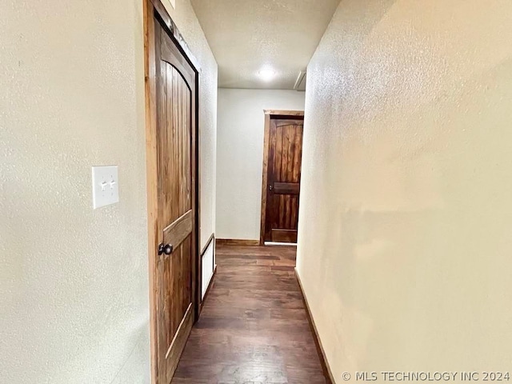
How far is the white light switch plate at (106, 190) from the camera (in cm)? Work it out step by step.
Edges: (104, 166), (106, 206)
Actual span ≈ 12.6 cm
Apparent span = √((106 - 104)² + (206 - 166)²) = 40 px
Focal length ≈ 280 px
Distance = focal length · actual span / apparent span = 280 · 12.6 / 40 = 88.2 cm
